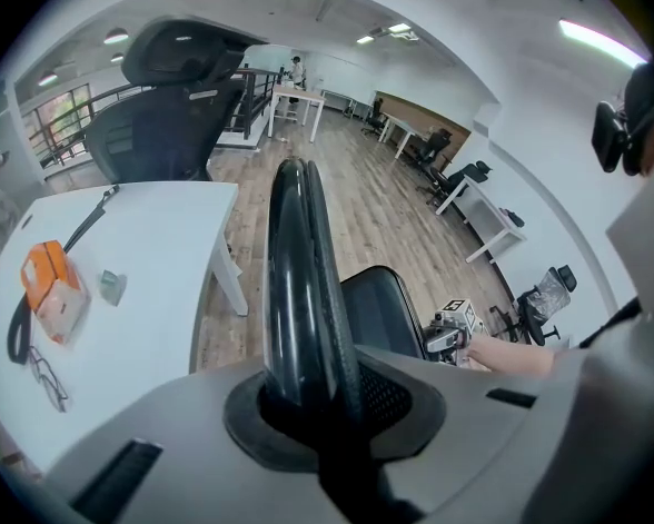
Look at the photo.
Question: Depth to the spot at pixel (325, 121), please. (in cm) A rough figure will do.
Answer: 383 cm

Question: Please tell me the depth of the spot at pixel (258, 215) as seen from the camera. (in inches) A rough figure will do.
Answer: 51 in

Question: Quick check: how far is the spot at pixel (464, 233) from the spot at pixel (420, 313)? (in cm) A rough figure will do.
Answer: 221 cm

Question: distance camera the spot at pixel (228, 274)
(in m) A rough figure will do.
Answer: 0.48 m

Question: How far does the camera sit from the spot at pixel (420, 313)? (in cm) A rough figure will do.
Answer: 123 cm

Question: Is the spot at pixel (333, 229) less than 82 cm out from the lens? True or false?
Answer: false

